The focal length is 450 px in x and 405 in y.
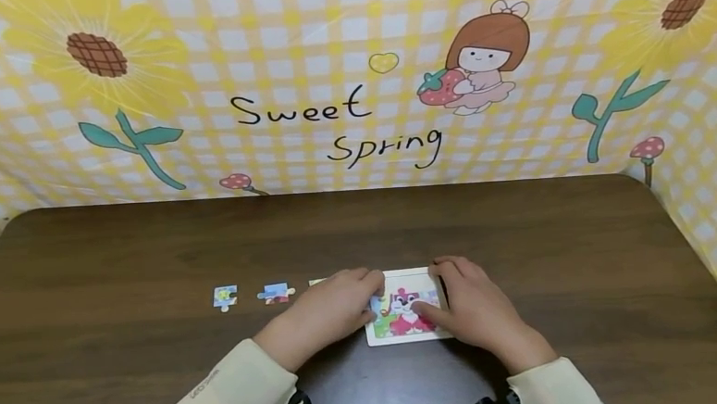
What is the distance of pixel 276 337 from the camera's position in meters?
0.433

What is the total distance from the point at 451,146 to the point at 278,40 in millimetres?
303

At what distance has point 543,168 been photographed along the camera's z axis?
0.717m

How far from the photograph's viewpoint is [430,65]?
19.98 inches

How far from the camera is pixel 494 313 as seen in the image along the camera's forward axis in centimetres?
49.3

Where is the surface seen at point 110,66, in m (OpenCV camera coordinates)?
(-0.259, -0.156, 0.464)

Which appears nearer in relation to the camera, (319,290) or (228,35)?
(228,35)

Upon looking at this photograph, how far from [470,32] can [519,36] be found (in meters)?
0.056

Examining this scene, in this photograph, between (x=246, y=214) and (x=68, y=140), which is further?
(x=246, y=214)

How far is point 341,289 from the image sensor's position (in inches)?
19.23

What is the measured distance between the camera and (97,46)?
17.43 inches

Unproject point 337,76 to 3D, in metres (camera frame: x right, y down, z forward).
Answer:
(-0.023, -0.151, 0.496)

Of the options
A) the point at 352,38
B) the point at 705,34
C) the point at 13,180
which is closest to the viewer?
the point at 352,38

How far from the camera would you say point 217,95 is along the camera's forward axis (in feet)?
1.643

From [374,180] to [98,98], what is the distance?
386 millimetres

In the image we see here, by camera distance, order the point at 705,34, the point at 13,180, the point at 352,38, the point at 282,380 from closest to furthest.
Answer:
1. the point at 282,380
2. the point at 352,38
3. the point at 705,34
4. the point at 13,180

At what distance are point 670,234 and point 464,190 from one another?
29.4 cm

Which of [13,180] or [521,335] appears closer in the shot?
[521,335]

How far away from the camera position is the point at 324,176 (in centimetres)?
67.9

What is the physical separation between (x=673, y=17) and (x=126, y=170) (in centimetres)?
70.7

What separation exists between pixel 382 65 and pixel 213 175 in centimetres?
30.6

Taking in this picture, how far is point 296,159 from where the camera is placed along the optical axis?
62.1cm

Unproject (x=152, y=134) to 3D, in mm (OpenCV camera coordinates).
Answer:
(-261, -94, 563)
